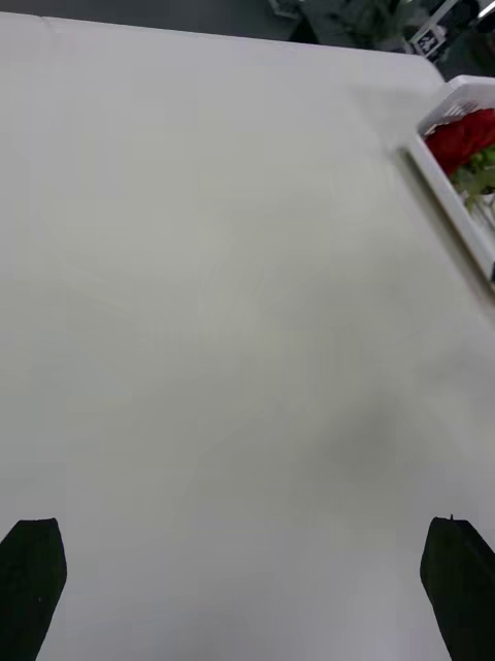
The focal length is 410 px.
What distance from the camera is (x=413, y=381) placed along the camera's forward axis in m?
0.470

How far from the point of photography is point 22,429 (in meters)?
0.250

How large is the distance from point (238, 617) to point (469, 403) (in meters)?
0.392

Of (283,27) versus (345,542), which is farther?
(283,27)

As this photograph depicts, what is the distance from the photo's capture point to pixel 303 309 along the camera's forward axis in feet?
1.367

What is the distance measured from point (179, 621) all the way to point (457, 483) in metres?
0.339

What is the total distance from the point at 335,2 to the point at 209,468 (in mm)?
3203

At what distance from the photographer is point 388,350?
0.466 m

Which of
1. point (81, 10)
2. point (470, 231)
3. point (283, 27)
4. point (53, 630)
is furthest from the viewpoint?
point (283, 27)

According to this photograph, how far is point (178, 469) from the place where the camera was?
0.292 meters

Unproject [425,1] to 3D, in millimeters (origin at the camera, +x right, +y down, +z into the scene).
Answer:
(822, -1507, 1832)

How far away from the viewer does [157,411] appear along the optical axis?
0.299 metres

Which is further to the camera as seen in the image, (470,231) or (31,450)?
(470,231)

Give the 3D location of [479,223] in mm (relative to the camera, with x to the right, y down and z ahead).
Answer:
(417, -192, 717)

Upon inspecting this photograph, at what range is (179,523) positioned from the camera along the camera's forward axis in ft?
0.916

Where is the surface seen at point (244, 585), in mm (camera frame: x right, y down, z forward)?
(0, 182, 288)

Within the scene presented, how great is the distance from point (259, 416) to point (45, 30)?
1.321ft

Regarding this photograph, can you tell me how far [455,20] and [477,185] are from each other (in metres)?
1.428

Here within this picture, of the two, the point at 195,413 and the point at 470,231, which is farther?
the point at 470,231

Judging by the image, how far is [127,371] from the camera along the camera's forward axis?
0.298m

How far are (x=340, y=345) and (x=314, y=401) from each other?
77 mm

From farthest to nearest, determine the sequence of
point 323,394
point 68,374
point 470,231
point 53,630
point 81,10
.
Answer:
point 81,10
point 470,231
point 323,394
point 68,374
point 53,630

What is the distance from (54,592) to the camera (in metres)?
0.100
